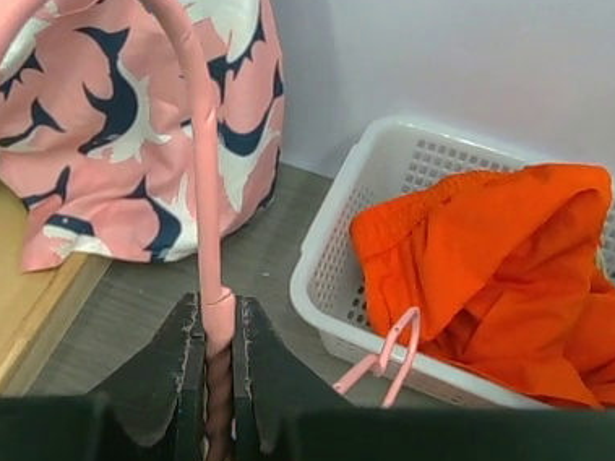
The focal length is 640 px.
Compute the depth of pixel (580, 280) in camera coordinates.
Close to 51.3 cm.

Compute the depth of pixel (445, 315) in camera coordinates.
Close to 51.6 cm.

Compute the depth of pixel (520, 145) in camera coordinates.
Close to 63.5 cm.

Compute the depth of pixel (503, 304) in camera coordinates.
Close to 51.9 cm.

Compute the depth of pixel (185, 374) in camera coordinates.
Close to 9.6 cm.

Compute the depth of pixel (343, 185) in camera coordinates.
Close to 58.3 cm.

